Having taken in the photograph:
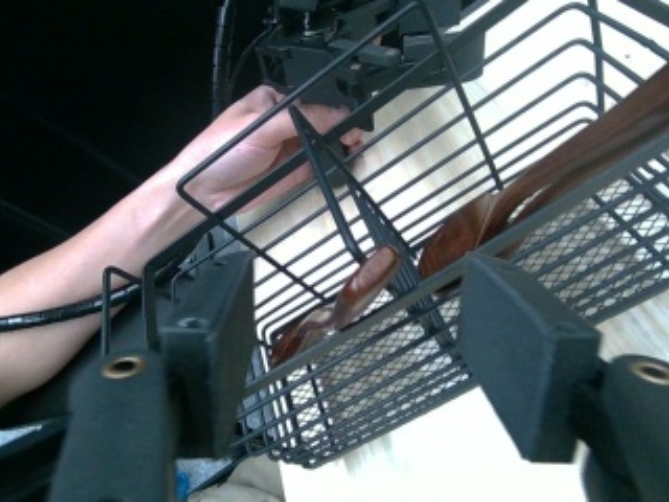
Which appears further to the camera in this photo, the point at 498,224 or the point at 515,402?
the point at 498,224

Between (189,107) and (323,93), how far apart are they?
95.1 cm

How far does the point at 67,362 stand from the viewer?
33.9 centimetres

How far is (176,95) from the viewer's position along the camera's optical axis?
3.466 ft

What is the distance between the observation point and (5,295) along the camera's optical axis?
315 mm

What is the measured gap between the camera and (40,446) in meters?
0.06

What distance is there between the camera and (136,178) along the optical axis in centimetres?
123.0

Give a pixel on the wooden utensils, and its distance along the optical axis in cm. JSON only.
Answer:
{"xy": [603, 126], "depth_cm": 12.9}

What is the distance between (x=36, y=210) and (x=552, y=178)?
118.0cm

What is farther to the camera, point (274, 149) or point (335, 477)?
point (274, 149)

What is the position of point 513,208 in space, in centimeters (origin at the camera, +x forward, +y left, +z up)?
(17.0, -6.5, 1.6)

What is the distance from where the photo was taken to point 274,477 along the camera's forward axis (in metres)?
0.38

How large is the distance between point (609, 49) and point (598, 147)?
0.20m

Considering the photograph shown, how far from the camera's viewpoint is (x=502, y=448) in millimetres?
216

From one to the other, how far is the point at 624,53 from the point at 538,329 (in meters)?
0.28

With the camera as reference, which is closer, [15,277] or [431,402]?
[431,402]

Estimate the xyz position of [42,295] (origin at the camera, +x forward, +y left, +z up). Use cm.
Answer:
(31.1, 20.7, -3.2)

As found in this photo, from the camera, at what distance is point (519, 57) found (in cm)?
31.1
